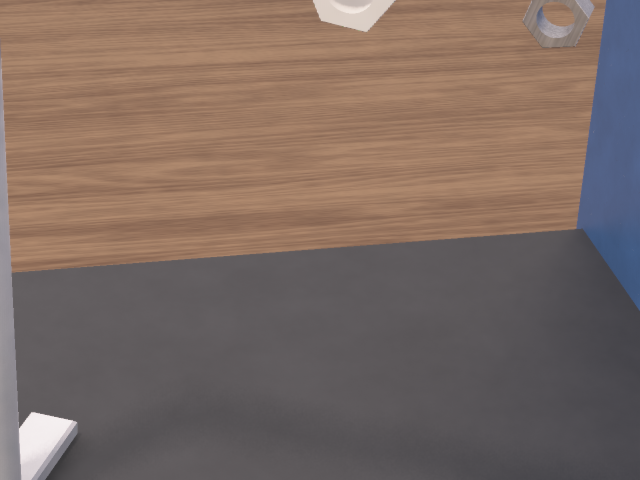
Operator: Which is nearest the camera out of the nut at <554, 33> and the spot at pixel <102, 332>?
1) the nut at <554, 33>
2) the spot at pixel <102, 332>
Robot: 1
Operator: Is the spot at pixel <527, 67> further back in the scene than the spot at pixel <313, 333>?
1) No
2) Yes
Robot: 2
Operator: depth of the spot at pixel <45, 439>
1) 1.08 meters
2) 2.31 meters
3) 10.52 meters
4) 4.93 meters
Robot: 1
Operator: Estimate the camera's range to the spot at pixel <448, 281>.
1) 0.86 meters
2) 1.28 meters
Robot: 2
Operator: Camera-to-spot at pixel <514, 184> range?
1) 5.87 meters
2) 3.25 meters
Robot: 2
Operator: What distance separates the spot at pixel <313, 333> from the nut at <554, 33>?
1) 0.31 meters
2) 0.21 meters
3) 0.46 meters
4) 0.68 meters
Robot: 3
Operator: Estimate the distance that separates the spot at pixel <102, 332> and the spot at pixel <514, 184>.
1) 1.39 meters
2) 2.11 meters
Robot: 2
